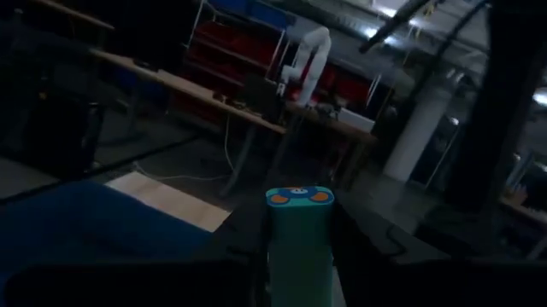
How far is the cyan block at pixel (299,243) from where the picture was taken? In feet, please. Answer: 0.3
In terms of distance to the camera, which is greater: the point at (86,176) or the point at (440,16)? Answer: point at (440,16)
Now determine: the point at (216,161) or the point at (133,221), which is farther from the camera? Answer: point at (216,161)
Checking: how far is the point at (117,74) from the cyan block at pixel (299,243)? In feet, please. Answer: 13.0
Depth estimate for the point at (305,75), please. In feet, please. Answer: 7.3
Now find how far the point at (86,176) is from the point at (297,119). In feet, please. Answer: 5.2
